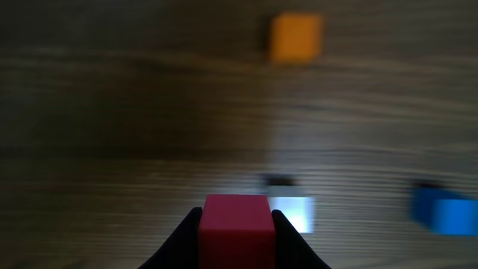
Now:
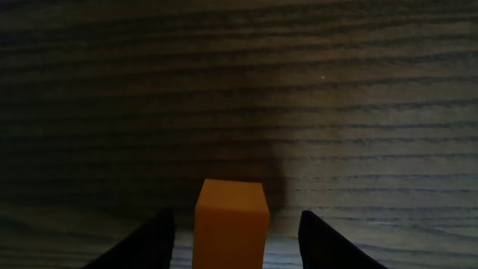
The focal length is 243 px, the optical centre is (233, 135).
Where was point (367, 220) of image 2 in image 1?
[378, 56]
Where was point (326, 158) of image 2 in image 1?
[349, 14]
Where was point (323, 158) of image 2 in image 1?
[348, 14]
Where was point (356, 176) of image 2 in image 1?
[369, 25]
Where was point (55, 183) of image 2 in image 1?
[184, 38]
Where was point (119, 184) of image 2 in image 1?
[224, 37]
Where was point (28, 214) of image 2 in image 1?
[164, 62]
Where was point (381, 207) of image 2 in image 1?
[386, 47]
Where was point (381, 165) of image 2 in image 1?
[383, 18]
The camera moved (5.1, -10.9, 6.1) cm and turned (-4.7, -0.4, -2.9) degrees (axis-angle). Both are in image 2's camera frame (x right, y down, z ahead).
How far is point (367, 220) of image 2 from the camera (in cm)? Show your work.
In image 1: (378, 56)
Lens distortion: small
With the camera's turn undone = (378, 56) rotated by (4.7, 0.4, 2.9) degrees = (389, 41)
Parallax in y = 41 - 220 = -179 px
Pixels from centre = 41 - 135 = -94 px
Depth = (focal length * move down - pixels from centre * move ahead) / parallax = (243 * (-10.9) - (-94) * 6.1) / (-179) = (-2648.7 - (-573.4)) / (-179) = -2075.3 / (-179) = 11.6 cm
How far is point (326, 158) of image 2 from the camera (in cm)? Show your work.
In image 1: (349, 14)
Lens distortion: small
With the camera's turn undone = (349, 14) rotated by (4.7, 0.4, 2.9) degrees = (363, -6)
Parallax in y = -6 - 158 = -164 px
Pixels from centre = -6 - 135 = -141 px
Depth = (focal length * move down - pixels from centre * move ahead) / parallax = (243 * (-10.9) - (-141) * 6.1) / (-164) = (-2648.7 - (-860.1)) / (-164) = -1788.6 / (-164) = 10.9 cm
